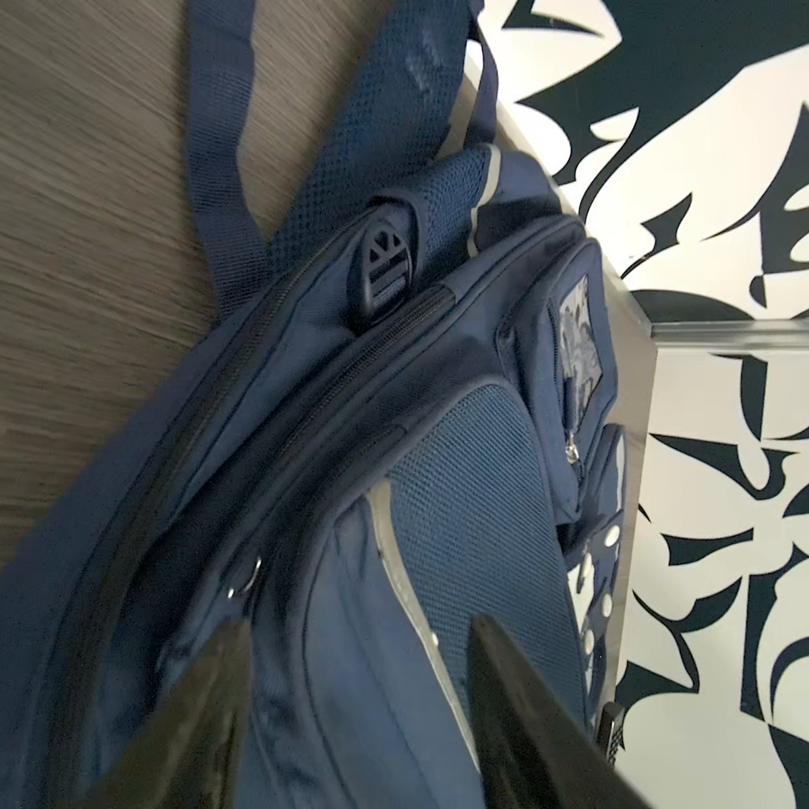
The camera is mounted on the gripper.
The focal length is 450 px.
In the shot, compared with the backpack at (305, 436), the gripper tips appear lower.
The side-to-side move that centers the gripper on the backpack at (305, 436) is 1.3 cm to the left.
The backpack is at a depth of 13.3 cm.
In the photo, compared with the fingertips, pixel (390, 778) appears lower.
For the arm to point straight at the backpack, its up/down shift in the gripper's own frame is 1.7 cm up.
